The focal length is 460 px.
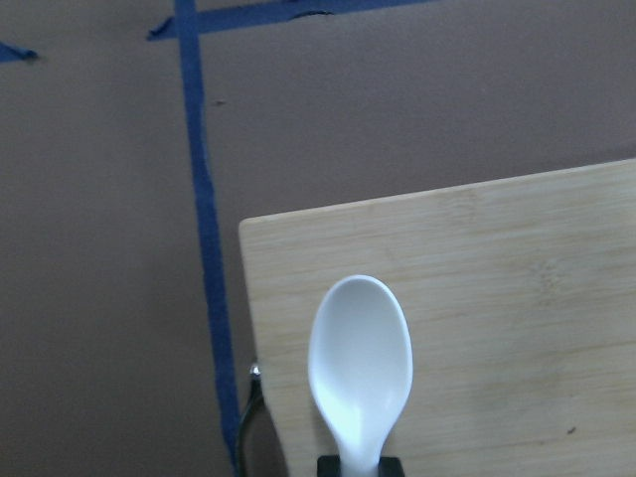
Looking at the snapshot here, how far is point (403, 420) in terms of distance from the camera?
193 millimetres

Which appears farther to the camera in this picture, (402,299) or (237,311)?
(237,311)

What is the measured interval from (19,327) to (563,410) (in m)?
0.249

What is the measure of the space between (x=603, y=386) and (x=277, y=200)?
0.519 feet

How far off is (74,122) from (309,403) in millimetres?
169

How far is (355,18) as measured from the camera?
20.7 cm

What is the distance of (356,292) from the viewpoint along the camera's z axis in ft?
0.598

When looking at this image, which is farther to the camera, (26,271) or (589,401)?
(26,271)

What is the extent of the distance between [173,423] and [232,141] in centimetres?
13.5

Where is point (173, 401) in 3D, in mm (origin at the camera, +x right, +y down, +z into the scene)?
(-69, 78, 216)

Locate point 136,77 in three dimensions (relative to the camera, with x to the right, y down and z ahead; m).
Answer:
(-0.085, -0.075, 0.215)

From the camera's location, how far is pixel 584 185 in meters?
0.188

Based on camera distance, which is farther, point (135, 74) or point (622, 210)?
point (135, 74)

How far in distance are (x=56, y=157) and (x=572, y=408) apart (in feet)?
0.839

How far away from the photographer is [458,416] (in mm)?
192

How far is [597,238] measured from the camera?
0.614 feet

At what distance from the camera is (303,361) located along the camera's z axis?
7.68 inches

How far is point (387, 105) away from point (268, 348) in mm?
119

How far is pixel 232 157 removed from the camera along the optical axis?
212 millimetres

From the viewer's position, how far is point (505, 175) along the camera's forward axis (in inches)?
8.04

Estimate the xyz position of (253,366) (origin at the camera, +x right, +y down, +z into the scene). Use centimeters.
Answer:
(-2.9, 5.7, 20.3)
